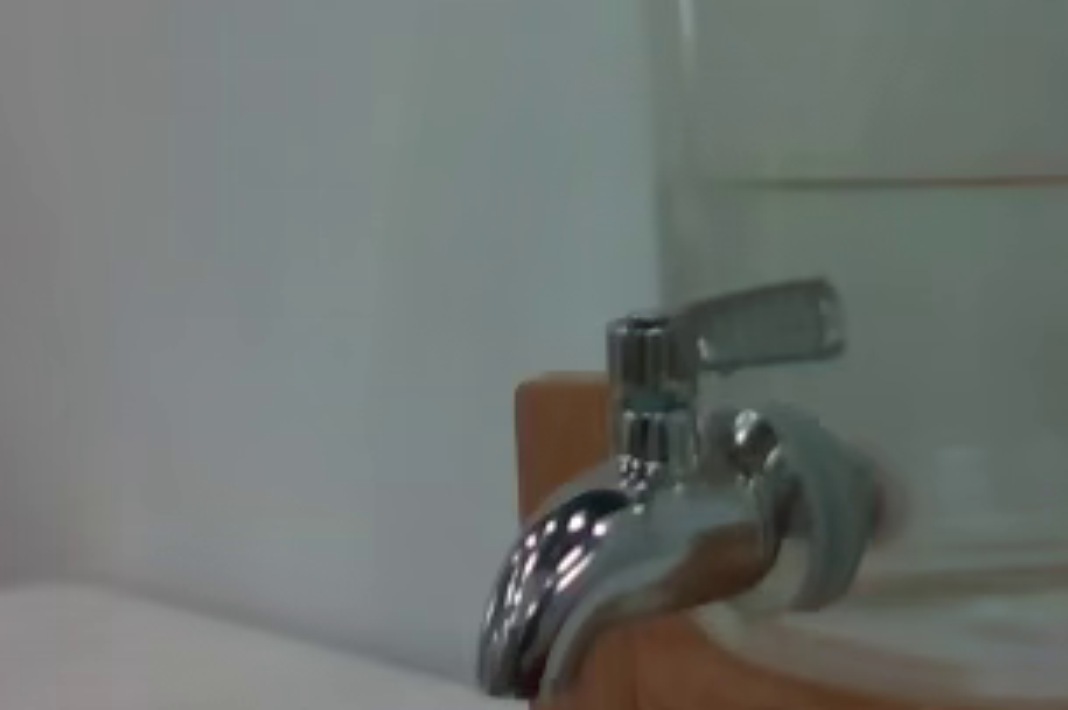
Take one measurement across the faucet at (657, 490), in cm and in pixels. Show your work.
True size ≈ 4.4 cm
Edges: (615, 325), (688, 606)
Size in the image = √((688 − 615)² + (606 − 325)²) = 290 px
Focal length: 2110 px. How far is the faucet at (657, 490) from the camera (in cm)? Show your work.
Depth = focal length × true size ÷ size in the image = 2110 × 4.4 ÷ 290 = 32.0 cm
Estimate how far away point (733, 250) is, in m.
0.337
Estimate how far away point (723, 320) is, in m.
0.315
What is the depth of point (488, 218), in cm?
68.1
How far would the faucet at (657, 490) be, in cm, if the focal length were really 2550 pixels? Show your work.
Depth = focal length × true size ÷ size in the image = 2550 × 4.4 ÷ 290 = 38.7 cm
